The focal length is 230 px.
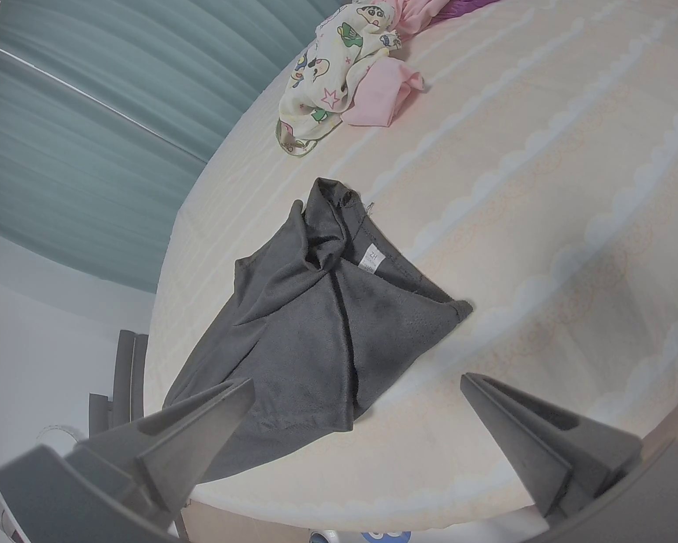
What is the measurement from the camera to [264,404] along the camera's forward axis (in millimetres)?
185

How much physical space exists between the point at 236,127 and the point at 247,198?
33.25 inches

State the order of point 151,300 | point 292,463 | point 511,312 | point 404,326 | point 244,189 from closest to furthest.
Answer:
point 511,312, point 404,326, point 292,463, point 244,189, point 151,300

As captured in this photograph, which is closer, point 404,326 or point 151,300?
point 404,326

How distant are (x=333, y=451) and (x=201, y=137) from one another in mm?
1724

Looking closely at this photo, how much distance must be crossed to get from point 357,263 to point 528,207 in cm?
13.2

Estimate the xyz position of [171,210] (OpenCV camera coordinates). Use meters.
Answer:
(-1.345, -0.473, 1.546)

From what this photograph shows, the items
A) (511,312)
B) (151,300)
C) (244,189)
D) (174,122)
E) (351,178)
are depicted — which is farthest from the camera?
(151,300)

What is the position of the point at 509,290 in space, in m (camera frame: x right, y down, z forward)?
(0.097, 0.011, 0.109)

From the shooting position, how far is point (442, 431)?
0.107 m

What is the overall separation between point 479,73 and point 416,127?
9.9 centimetres

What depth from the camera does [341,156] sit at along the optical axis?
0.841 ft

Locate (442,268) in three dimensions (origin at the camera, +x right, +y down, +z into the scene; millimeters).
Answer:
(68, -2, 141)

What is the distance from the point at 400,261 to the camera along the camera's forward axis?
161 mm

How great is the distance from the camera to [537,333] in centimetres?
9.3

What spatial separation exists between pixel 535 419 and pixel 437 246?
0.121 metres

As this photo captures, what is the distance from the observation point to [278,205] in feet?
1.037

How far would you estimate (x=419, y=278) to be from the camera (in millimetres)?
146

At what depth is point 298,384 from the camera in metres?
0.170

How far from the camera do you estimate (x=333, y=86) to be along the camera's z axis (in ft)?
0.740

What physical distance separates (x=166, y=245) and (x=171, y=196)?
0.555 m

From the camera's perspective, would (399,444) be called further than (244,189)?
No

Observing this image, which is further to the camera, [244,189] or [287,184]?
[244,189]
